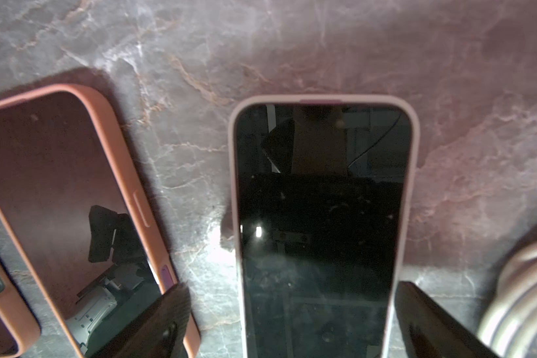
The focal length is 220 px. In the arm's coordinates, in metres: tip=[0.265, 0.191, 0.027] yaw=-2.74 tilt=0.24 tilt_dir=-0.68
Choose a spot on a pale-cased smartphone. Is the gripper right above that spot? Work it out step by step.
Pale-cased smartphone: pixel (319, 199)
Where the gripper would land: (293, 275)
Error right in the image ≈ 0.011 m
Error up in the image ≈ 0.037 m
Image right, in the arm's axes = (cos(yaw), sin(yaw)) = (cos(-2.74), sin(-2.74)) = (-0.920, -0.391)
Image up, in the arm's axes = (-sin(yaw), cos(yaw)) = (0.391, -0.920)
Move = error right * image right + error up * image up = 0.011 * (-0.920, -0.391) + 0.037 * (0.391, -0.920) = (0.004, -0.038) m
New position = tip + move = (0.265, 0.191) + (0.004, -0.038) = (0.269, 0.153) m
Length of the move = sqrt(0.004^2 + (-0.038)^2) = 0.038 m
Lined up (within 0.02 m)? 0.038 >= 0.02, so no
